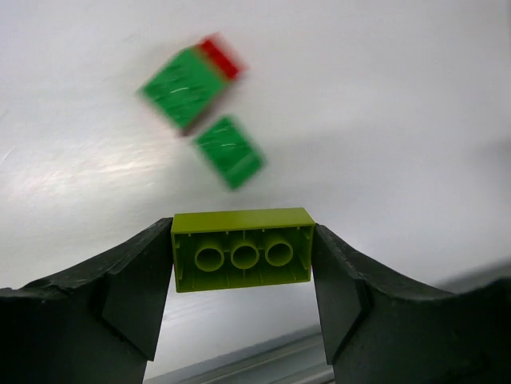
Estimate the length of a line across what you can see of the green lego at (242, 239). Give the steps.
Physical size ≈ 3.5 cm
Edge pixels: (241, 211), (245, 286)
Size in pixels = √((245 − 241)² + (286 − 211)²) = 75 px
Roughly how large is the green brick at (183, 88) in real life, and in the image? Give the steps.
Physical size ≈ 4.2 cm
Edge pixels: (161, 110), (208, 64)
Size in pixels = √((208 − 161)² + (110 − 64)²) = 66 px
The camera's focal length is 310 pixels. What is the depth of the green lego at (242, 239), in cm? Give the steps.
Depth = focal length × physical size ÷ size in pixels = 310 × 3.5 ÷ 75 = 14.5 cm
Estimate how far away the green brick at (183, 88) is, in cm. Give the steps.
Depth = focal length × physical size ÷ size in pixels = 310 × 4.2 ÷ 66 = 19.7 cm
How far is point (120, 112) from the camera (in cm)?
21.3
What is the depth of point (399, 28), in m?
0.26
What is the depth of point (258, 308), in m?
0.24
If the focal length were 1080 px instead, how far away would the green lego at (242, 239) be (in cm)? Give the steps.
Depth = focal length × physical size ÷ size in pixels = 1080 × 3.5 ÷ 75 = 50.4 cm
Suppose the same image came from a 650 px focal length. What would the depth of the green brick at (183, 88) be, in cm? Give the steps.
Depth = focal length × physical size ÷ size in pixels = 650 × 4.2 ÷ 66 = 41.4 cm
